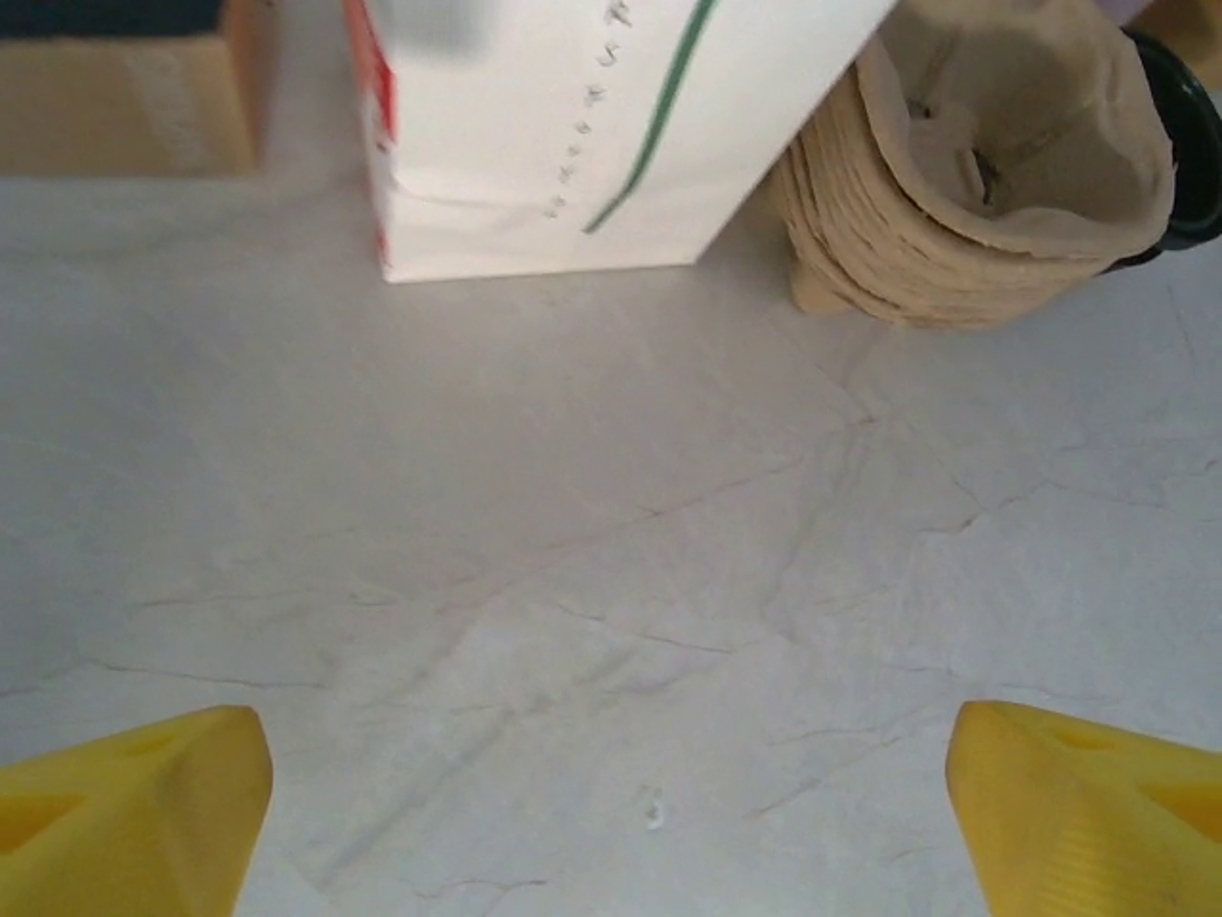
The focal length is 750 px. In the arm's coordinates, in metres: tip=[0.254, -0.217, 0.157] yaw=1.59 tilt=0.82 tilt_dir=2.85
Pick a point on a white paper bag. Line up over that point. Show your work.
White paper bag: at (548, 134)
Spot straight below the gripper: (458, 722)
Error right in the image ≈ 0.003 m
Error up in the image ≈ 0.136 m
Image right, in the arm's axes = (cos(yaw), sin(yaw)) = (cos(1.59), sin(1.59)) = (-0.019, 1.000)
Image up, in the arm's axes = (-sin(yaw), cos(yaw)) = (-1.000, -0.019)
Move = error right * image right + error up * image up = 0.003 * (-0.019, 1.000) + 0.136 * (-1.000, -0.019) = (-0.136, 0.000) m
Target = tip + move = (0.254, -0.217) + (-0.136, 0.000) = (0.118, -0.217) m
Length of the move = sqrt((-0.136)^2 + 0.000^2) = 0.136 m
Lined up before the move (within 0.02 m)? 0.136 >= 0.02, so no
